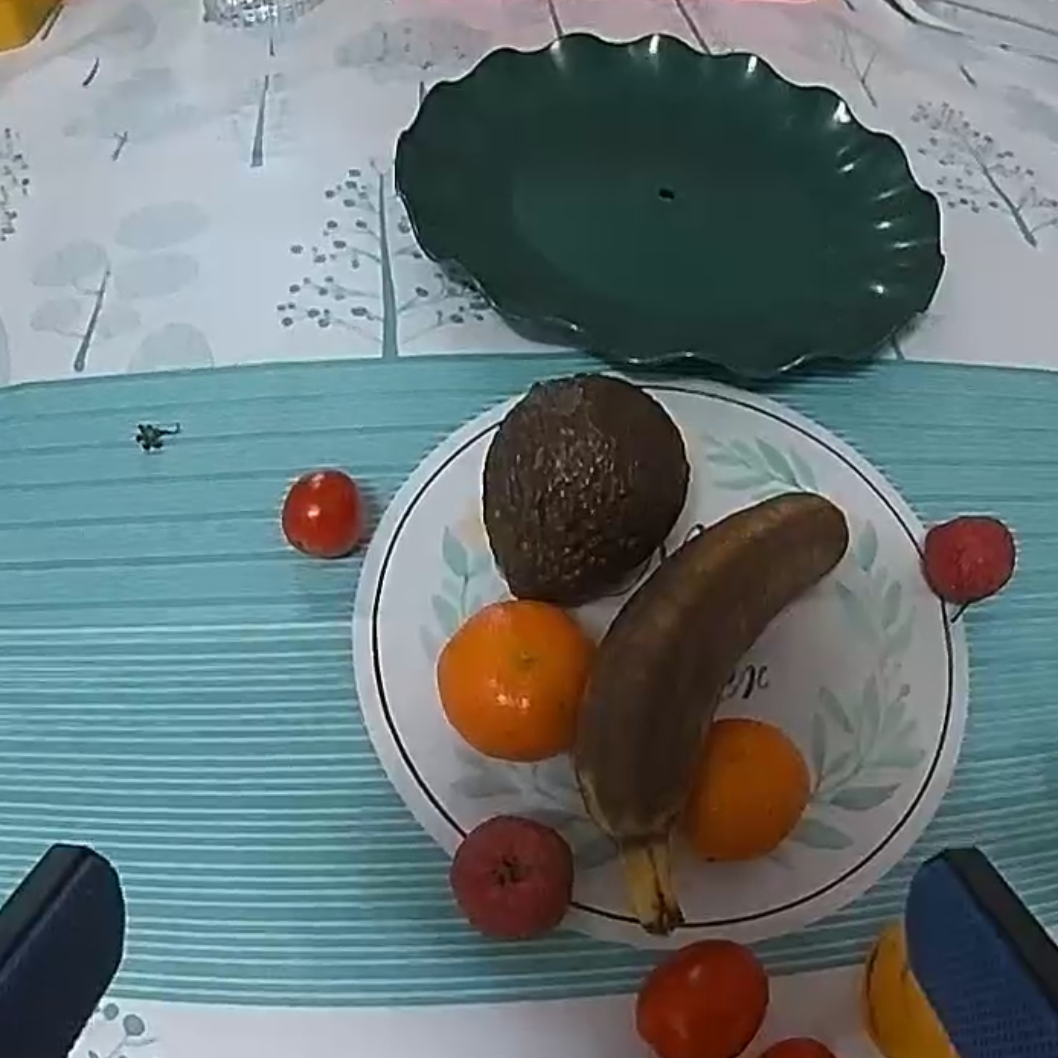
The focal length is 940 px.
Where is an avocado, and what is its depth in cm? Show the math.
Position in the image: (583, 488)
Edge pixels: (586, 374), (586, 602)
Size in the image = 602 - 374 = 228 px
True size: about 6.8 cm
Depth = focal length * true size / size in the image = 940 * 6.8 / 228 = 28.0 cm
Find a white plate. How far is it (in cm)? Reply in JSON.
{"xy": [906, 627], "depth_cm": 29.9}
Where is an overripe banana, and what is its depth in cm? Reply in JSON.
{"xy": [698, 663], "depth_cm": 23.8}
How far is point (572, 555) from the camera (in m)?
0.266
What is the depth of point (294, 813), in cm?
26.4
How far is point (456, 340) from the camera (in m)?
0.353
